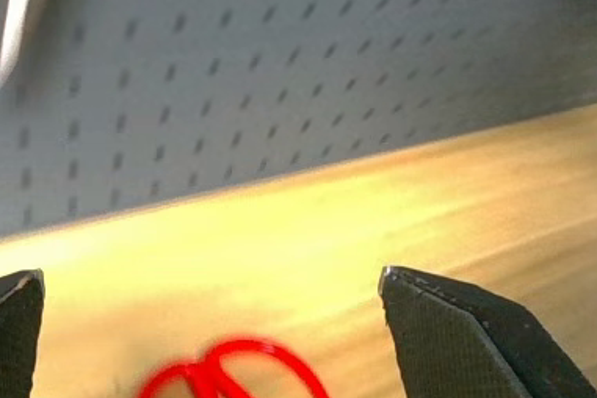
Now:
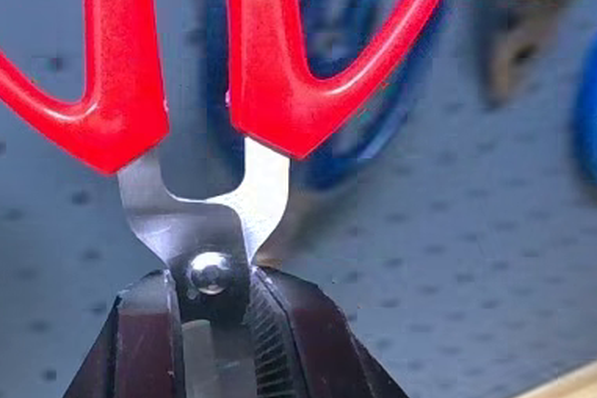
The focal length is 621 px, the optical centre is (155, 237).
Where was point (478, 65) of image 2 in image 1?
out of view
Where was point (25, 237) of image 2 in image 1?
out of view
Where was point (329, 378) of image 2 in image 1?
on the gripper
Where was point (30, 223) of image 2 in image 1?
out of view
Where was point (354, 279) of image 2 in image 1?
out of view
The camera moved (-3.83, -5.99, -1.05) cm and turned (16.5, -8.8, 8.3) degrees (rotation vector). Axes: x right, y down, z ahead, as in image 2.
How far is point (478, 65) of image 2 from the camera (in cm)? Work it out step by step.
Match in image 1: out of view, so can't triangulate
Depth ≈ 26.3 cm
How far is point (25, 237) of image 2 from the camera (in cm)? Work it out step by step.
Match in image 1: out of view, so can't triangulate
Depth ≈ 22.9 cm
